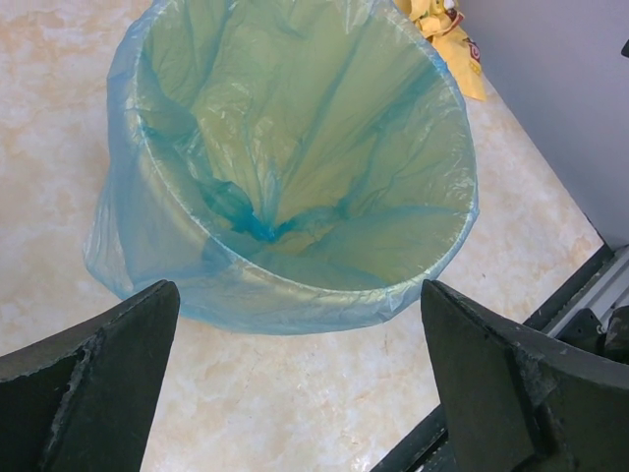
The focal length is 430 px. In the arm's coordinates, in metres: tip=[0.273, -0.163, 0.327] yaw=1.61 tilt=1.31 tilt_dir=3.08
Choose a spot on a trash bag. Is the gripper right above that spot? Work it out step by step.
Trash bag: at (140, 246)
Going straight down, the gripper lands at: (192, 380)
Offset right in the image: about -0.060 m
Offset up in the image: about 0.060 m
Image right, in the arm's axes = (cos(yaw), sin(yaw)) = (cos(1.61), sin(1.61)) = (-0.039, 0.999)
Image up, in the arm's axes = (-sin(yaw), cos(yaw)) = (-0.999, -0.039)
Move = offset right * image right + offset up * image up = -0.060 * (-0.039, 0.999) + 0.060 * (-0.999, -0.039) = (-0.058, -0.062) m
New position = tip + move = (0.273, -0.163) + (-0.058, -0.062) = (0.215, -0.225) m
Distance to move = sqrt((-0.058)^2 + (-0.062)^2) = 0.085 m
Lined up (within 0.02 m)? 0.085 >= 0.02, so no
